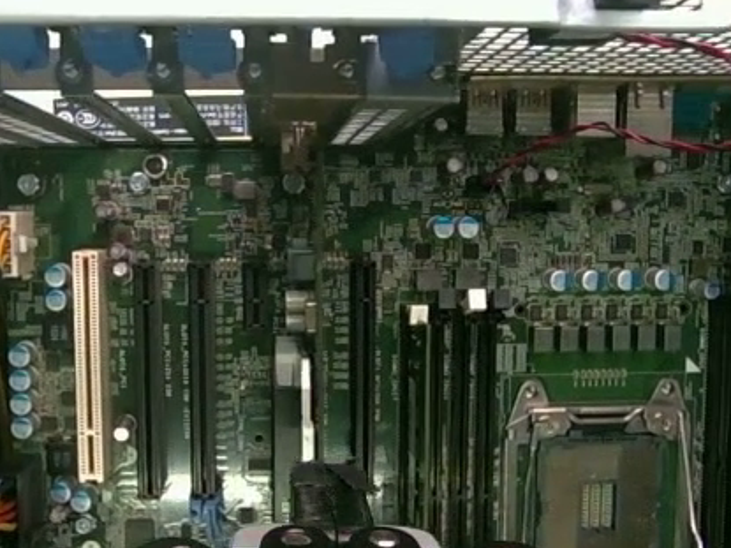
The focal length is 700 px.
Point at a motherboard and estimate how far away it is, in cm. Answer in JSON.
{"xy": [235, 312], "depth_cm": 26.7}
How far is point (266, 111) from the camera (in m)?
0.174
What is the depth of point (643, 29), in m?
0.119
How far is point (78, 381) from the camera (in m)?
0.253
